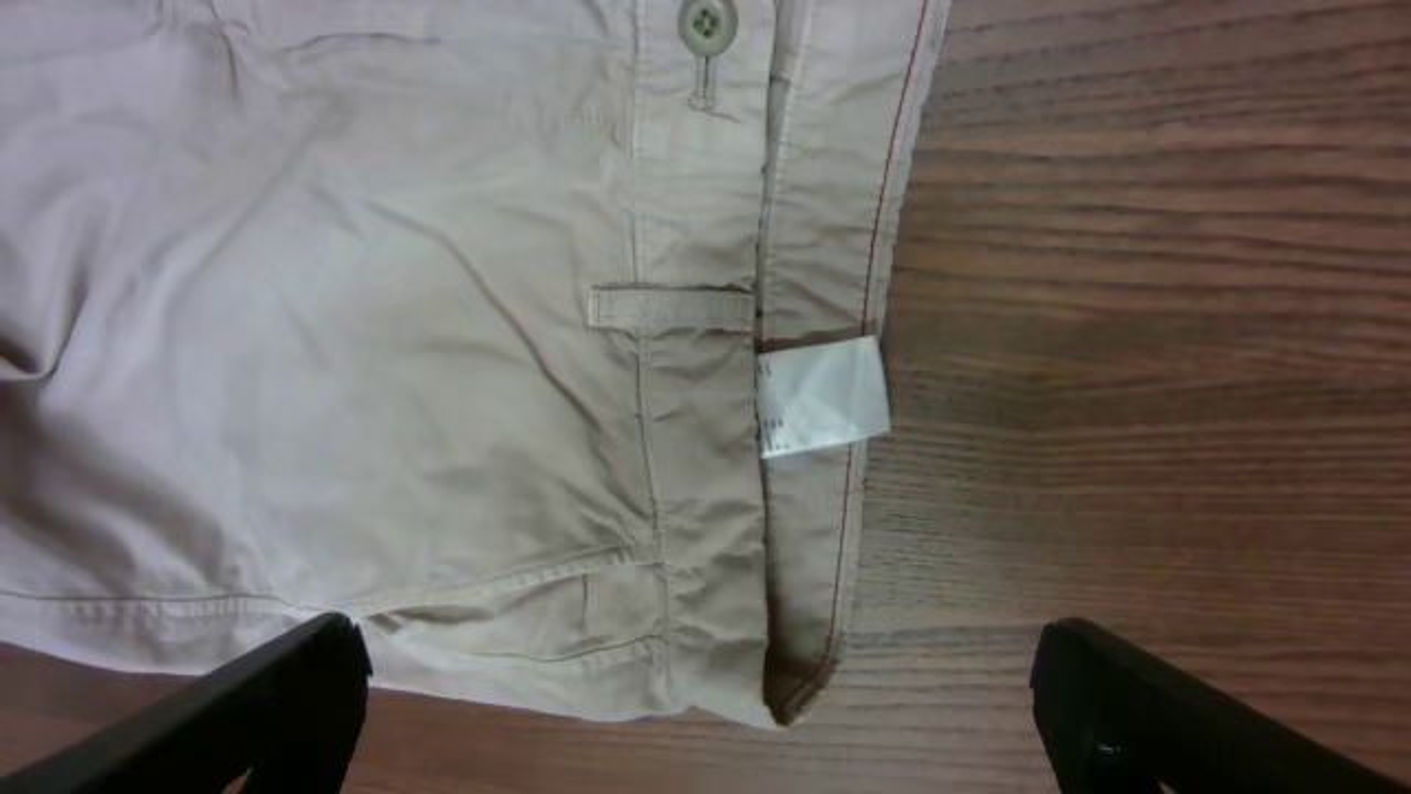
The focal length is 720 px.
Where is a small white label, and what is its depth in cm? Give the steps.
Pixel: (821, 382)
Endpoints: (760, 406), (884, 386)
Size in pixels = √((884 − 760)² + (406 − 386)²) = 126 px
True size ≈ 4.2 cm
Distance = focal length × true size ÷ size in pixels = 720 × 4.2 ÷ 126 = 24.0 cm
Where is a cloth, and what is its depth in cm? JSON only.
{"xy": [408, 263], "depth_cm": 26.4}
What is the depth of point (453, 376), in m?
0.275
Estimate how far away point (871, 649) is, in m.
0.275
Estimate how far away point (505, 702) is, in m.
0.299
